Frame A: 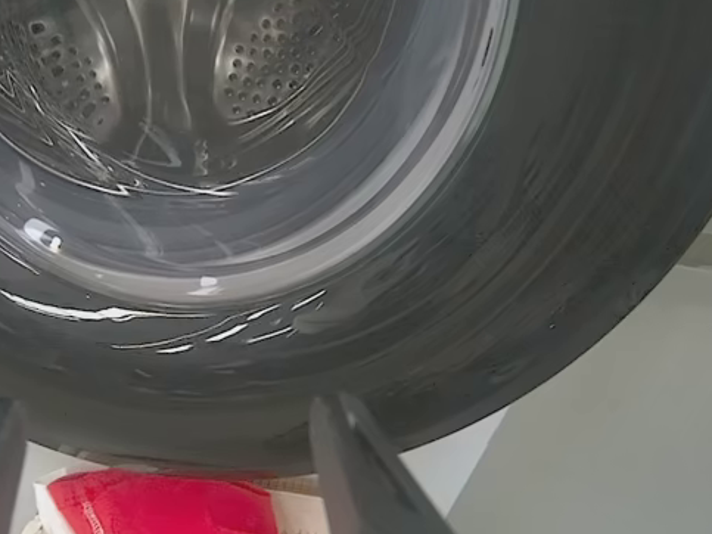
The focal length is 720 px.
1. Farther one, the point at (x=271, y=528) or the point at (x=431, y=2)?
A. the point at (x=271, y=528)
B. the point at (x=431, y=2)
A. the point at (x=271, y=528)
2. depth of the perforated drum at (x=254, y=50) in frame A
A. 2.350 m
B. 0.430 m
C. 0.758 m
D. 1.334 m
B. 0.430 m
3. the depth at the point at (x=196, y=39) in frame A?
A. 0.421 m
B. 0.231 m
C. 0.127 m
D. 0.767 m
A. 0.421 m
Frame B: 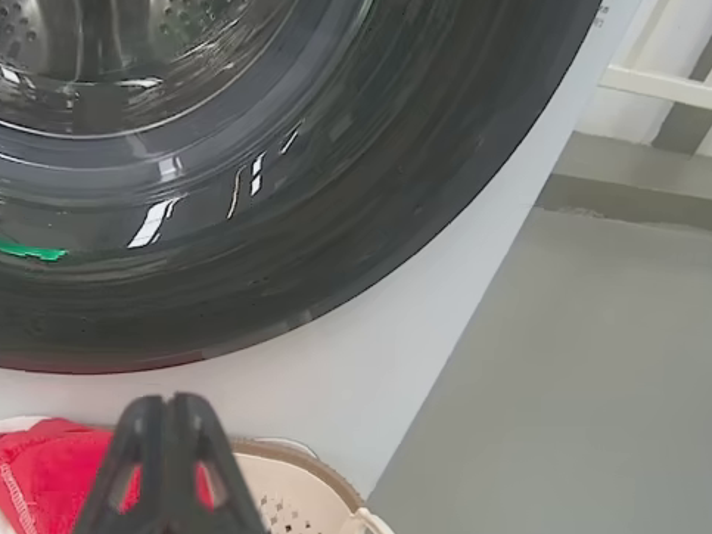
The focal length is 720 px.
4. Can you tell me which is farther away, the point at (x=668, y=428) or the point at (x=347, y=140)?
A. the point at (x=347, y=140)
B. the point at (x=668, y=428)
B. the point at (x=668, y=428)
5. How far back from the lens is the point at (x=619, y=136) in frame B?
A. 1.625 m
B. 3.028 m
A. 1.625 m
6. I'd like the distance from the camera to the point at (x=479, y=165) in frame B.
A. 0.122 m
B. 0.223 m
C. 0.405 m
C. 0.405 m
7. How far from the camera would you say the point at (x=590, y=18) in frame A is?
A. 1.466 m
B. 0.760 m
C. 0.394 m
C. 0.394 m
